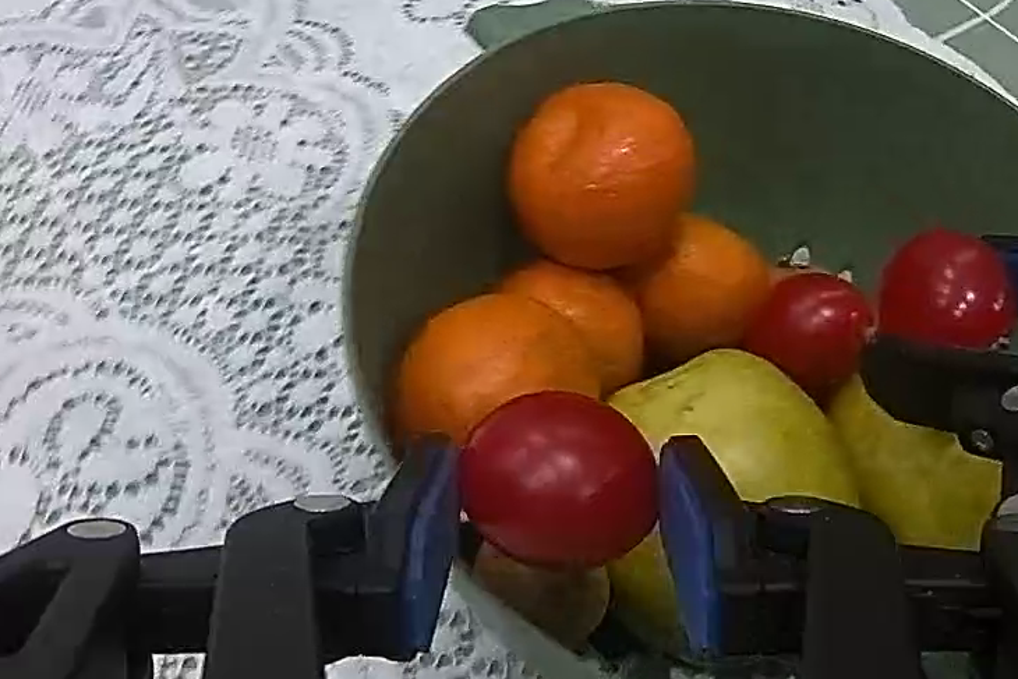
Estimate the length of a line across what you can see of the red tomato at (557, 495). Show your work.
Physical size ≈ 2.7 cm
Opposite edges: (557, 391), (557, 568)
Size in pixels = 568 − 391 = 177 px
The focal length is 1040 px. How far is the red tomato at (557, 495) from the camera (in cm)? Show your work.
Depth = focal length × physical size / size in pixels = 1040 × 2.7 / 177 = 15.9 cm
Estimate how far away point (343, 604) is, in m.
0.099
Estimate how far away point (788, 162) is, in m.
0.300
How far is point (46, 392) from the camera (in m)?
0.258
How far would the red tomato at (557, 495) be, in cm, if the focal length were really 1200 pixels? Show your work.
Depth = focal length × physical size / size in pixels = 1200 × 2.7 / 177 = 18.3 cm
